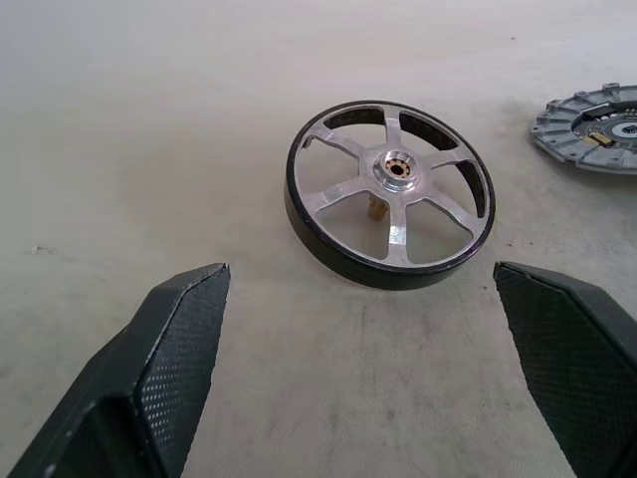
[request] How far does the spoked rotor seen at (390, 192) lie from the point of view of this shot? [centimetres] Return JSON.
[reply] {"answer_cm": 13.5}
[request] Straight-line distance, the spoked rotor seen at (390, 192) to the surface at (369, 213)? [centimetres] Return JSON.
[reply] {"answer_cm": 2.1}
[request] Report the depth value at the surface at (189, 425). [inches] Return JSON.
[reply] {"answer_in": 2.9}
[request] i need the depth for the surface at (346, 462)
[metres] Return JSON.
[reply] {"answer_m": 0.101}
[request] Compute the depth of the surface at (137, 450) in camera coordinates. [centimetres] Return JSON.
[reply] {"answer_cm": 6.0}
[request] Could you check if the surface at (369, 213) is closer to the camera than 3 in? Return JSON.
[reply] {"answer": false}
